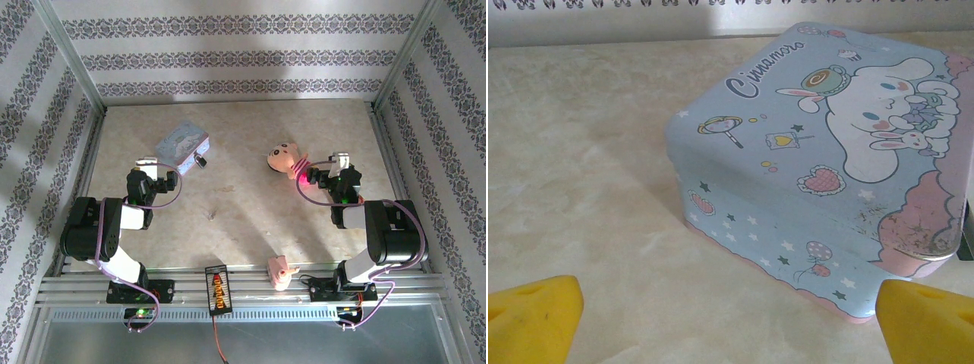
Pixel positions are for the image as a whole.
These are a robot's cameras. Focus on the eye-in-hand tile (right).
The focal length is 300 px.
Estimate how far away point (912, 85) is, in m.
0.170
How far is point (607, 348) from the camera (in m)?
0.146
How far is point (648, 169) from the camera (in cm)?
23.0
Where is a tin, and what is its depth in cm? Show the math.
Position in the image: (823, 167)
Endpoints: (666, 132), (964, 202)
Apparent span = √((964 - 666)² + (202 - 132)²) = 306 px
Physical span ≈ 12.9 cm
Distance from the camera = focal length × physical span / apparent span = 300 × 12.9 / 306 = 12.6 cm
